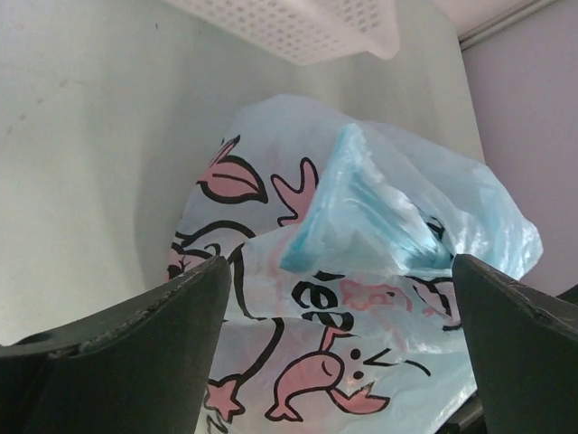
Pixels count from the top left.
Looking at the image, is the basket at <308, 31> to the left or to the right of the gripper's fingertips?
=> Left.
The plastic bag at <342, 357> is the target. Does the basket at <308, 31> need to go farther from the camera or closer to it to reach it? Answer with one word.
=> Closer.
